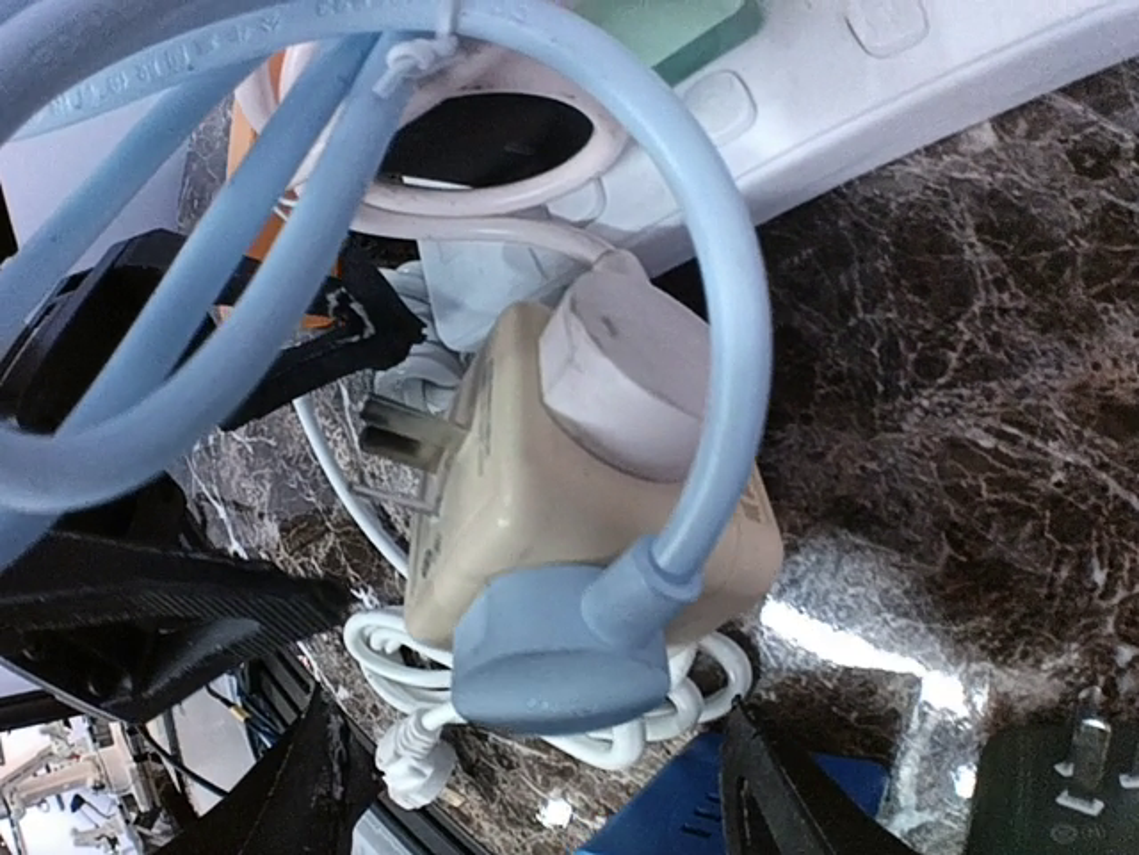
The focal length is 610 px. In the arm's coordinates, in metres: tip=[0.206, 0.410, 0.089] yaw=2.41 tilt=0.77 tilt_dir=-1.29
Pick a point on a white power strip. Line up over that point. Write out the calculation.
White power strip: pixel (844, 84)
Going straight down, the gripper lands at: (555, 738)
Offset right in the image ≈ 0.036 m
Offset up in the image ≈ 0.120 m
Image right, in the arm's axes = (cos(yaw), sin(yaw)) = (cos(2.41), sin(2.41)) = (-0.744, 0.668)
Image up, in the arm's axes = (-sin(yaw), cos(yaw)) = (-0.668, -0.744)
Move = offset right × image right + offset up × image up = 0.036 × (-0.744, 0.668) + 0.120 × (-0.668, -0.744) = (-0.107, -0.065) m
Goal = tip + move = (0.206, 0.410) + (-0.107, -0.065) = (0.099, 0.345) m
Distance to move = √((-0.107)² + (-0.065)²) = 0.125 m
Lined up before the move (within 0.02 m)? 0.125 ≥ 0.02, so no
